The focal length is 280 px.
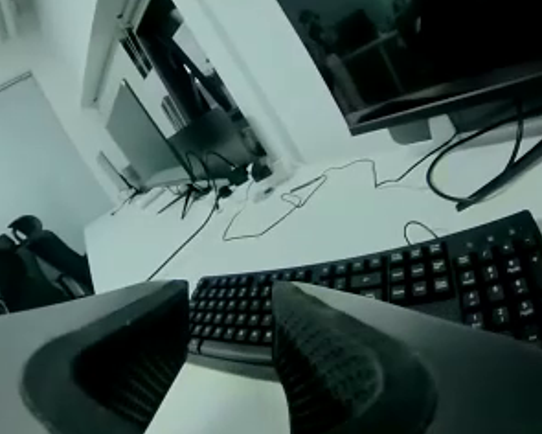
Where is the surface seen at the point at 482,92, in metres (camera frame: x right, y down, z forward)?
(0.246, -0.125, 0.263)

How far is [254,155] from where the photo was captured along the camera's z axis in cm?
82.9

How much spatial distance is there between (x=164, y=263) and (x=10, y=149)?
8.452 feet

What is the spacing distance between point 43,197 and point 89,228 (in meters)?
0.680

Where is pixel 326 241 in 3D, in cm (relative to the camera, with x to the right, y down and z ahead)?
(8.4, 3.9, 43.6)

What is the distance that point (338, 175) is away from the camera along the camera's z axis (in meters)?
0.592

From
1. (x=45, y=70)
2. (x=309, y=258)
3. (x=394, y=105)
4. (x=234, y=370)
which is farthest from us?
(x=45, y=70)

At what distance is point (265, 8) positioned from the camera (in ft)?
1.814

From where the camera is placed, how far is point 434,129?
0.426 metres

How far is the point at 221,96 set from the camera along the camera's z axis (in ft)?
4.808

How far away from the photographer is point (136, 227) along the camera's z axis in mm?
1196

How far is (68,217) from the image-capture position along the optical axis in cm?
234.6

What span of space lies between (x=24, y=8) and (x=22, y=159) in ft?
5.379

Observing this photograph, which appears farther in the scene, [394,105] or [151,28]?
[151,28]

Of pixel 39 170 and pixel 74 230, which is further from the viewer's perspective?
pixel 74 230

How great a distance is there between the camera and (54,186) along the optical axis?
222.4 centimetres

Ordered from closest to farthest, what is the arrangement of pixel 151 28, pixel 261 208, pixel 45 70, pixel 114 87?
pixel 261 208 < pixel 151 28 < pixel 114 87 < pixel 45 70

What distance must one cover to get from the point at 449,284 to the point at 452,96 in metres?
0.215

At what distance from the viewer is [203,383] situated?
0.321 metres

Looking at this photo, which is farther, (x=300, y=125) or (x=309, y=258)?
(x=300, y=125)

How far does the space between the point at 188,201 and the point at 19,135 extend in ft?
7.673

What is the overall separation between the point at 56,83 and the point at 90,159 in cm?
87.7

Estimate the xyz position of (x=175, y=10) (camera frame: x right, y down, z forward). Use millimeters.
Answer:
(-463, -1023, 1082)
